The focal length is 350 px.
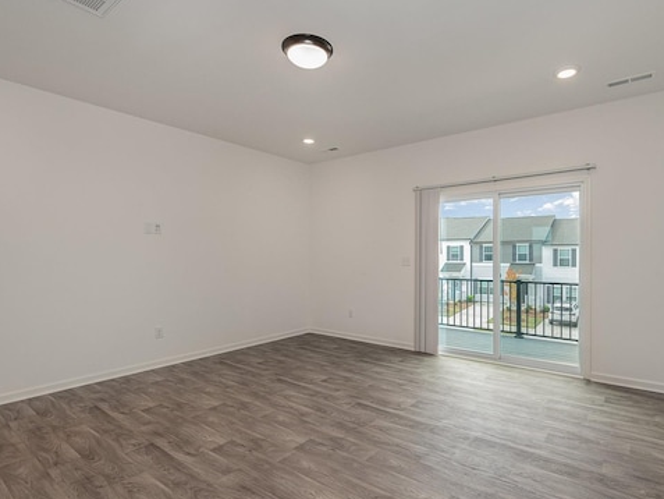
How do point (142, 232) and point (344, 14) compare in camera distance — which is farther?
point (142, 232)

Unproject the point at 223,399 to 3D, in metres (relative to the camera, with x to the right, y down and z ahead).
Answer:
(-0.98, 1.39, 3.32)

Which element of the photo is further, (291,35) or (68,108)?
(68,108)

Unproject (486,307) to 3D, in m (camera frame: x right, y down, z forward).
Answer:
(2.16, 0.81, 4.66)

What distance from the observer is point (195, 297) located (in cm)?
474

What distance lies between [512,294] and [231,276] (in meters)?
3.81

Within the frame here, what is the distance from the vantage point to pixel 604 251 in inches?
132

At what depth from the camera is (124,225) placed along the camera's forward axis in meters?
4.18

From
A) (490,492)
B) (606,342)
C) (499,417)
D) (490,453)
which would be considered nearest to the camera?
(490,492)

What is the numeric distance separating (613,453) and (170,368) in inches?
170

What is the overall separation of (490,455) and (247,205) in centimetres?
437

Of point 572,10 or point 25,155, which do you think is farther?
point 25,155

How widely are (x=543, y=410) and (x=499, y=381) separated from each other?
0.71m

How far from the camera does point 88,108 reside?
395 centimetres

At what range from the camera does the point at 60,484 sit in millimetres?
2151

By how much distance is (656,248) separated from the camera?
3.08 meters

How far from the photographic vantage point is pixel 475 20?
2275mm

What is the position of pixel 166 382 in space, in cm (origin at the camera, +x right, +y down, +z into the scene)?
(-170, 139, 381)

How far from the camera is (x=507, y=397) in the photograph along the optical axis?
306 centimetres

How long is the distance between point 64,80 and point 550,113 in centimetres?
481

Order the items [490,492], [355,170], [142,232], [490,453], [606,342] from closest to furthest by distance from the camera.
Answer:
[490,492] < [490,453] < [606,342] < [142,232] < [355,170]

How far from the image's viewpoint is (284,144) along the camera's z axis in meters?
5.11

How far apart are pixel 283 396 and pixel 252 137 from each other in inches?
131
